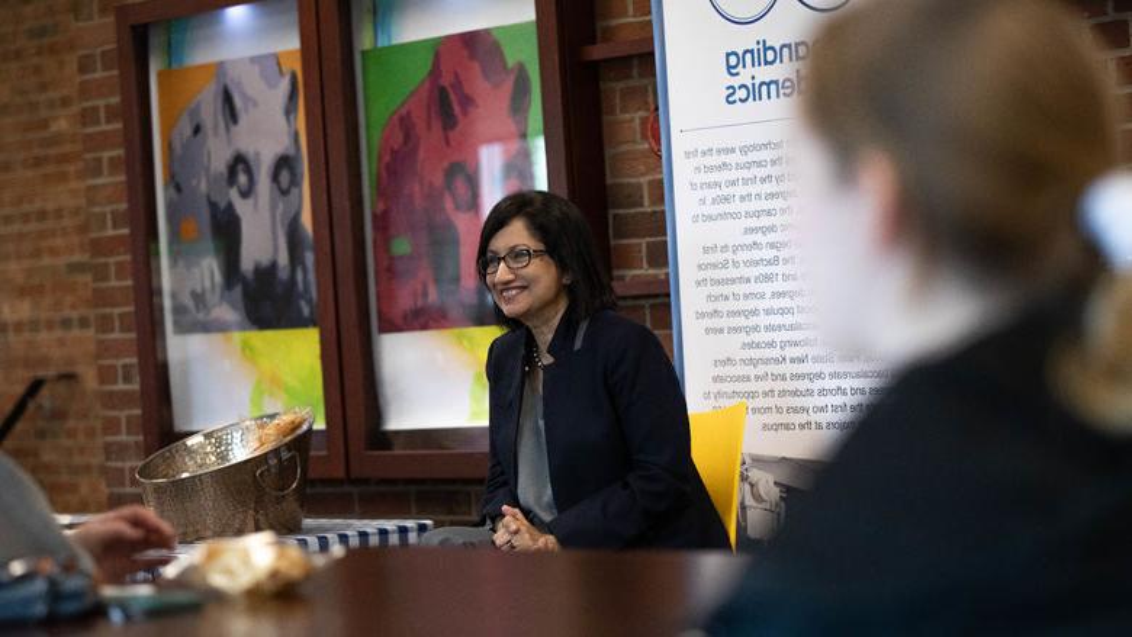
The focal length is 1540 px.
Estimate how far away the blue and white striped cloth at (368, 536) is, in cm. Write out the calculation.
Edge pixels: (282, 536), (422, 536)
True size ≈ 35.7 cm
Apparent size = 422 − 282 = 140 px
Depth = focal length × true size / apparent size = 1540 × 35.7 / 140 = 392.7 cm
